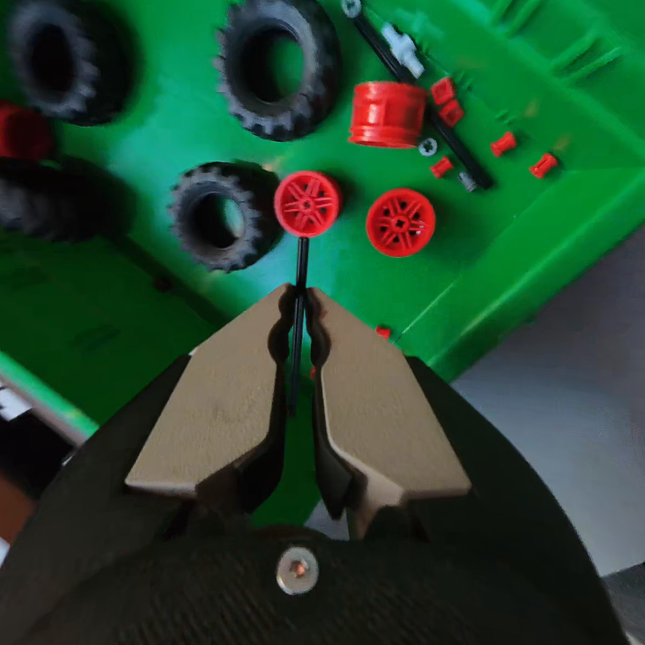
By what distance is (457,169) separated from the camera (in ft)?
0.569

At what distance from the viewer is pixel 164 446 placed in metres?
0.070

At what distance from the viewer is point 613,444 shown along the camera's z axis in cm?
21.1

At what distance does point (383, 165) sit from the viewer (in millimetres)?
178

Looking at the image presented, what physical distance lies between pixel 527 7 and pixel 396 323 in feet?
0.456

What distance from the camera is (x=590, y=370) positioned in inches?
7.83

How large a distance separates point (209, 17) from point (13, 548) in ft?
0.705

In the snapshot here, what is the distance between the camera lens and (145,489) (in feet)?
0.204

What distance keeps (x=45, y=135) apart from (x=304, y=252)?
18.3cm

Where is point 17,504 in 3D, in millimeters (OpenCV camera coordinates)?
(-239, 142, 263)

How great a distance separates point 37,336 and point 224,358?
123 millimetres

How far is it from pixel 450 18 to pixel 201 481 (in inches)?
6.31

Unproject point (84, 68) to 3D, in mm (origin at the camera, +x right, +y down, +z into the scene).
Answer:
(-113, -120, 162)

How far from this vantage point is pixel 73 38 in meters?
0.160

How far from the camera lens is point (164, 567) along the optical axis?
49 millimetres

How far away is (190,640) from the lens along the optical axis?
1.68 inches

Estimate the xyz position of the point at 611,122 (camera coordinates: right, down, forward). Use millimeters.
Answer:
(91, -63, 118)

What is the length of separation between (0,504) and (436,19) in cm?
40.1
